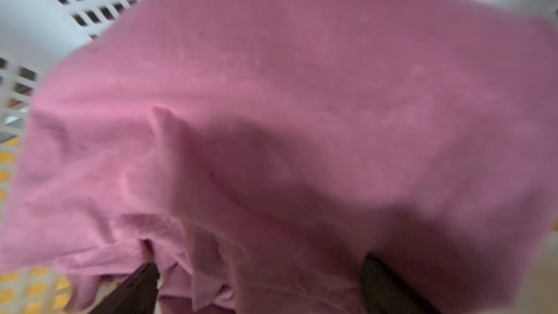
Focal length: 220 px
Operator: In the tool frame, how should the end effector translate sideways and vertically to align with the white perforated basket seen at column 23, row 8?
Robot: 137 millimeters to the left / 100 millimeters up
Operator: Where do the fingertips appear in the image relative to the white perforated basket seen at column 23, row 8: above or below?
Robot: Below
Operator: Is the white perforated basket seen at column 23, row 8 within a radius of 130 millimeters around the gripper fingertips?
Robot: No
